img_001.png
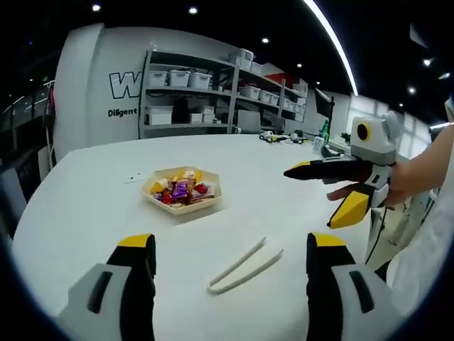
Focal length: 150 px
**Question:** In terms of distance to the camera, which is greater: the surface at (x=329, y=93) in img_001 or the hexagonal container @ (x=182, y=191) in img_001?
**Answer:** the surface at (x=329, y=93) in img_001

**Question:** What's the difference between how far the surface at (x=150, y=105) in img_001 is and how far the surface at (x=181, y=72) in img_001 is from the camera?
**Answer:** 41 cm

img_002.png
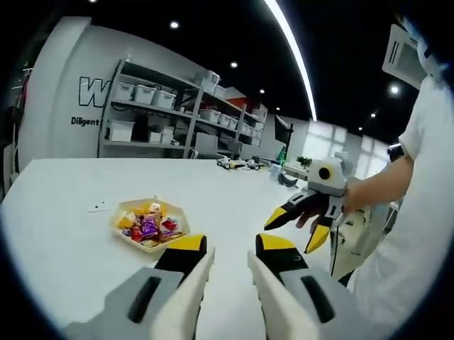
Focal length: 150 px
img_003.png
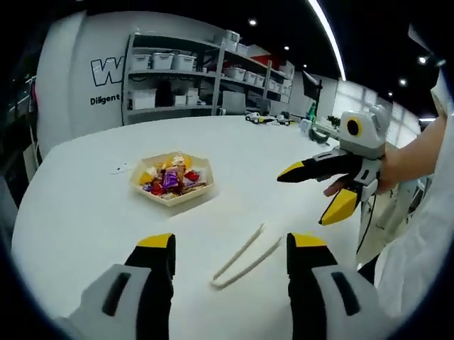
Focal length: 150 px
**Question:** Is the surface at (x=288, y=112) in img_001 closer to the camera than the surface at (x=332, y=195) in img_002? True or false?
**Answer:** false

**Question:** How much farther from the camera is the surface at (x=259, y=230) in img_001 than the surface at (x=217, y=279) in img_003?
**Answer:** 12 cm

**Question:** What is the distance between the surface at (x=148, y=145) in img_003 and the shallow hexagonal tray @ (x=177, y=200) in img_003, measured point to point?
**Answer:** 38 cm

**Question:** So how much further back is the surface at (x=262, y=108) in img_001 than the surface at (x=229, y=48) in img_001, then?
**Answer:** 97 cm

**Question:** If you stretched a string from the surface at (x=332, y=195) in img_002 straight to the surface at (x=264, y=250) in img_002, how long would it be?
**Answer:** 22 cm

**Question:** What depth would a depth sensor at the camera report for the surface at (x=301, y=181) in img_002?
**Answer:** 156 cm

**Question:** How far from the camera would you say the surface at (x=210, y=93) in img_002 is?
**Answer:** 257 cm

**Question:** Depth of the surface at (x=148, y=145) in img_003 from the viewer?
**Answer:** 53 cm

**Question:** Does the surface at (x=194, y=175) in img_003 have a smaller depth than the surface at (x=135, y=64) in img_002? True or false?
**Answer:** true

